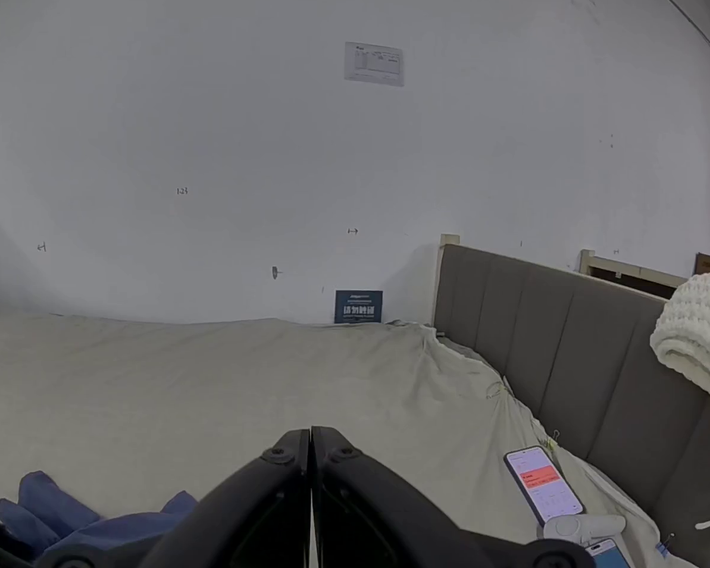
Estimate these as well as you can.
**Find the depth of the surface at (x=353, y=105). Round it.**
44 inches

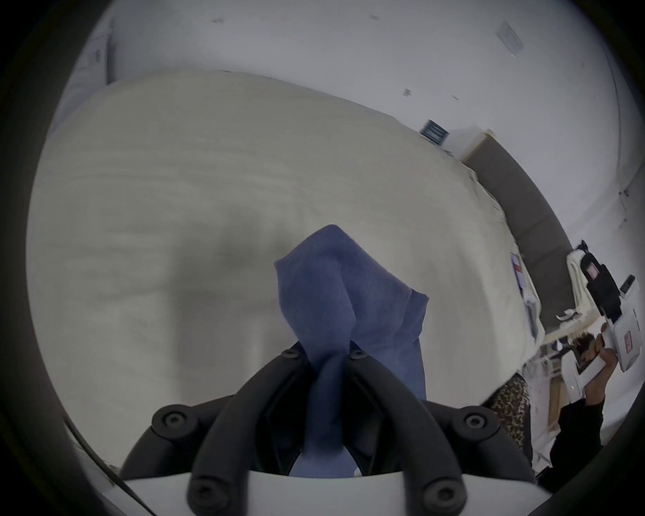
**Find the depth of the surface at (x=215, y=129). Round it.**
12 inches

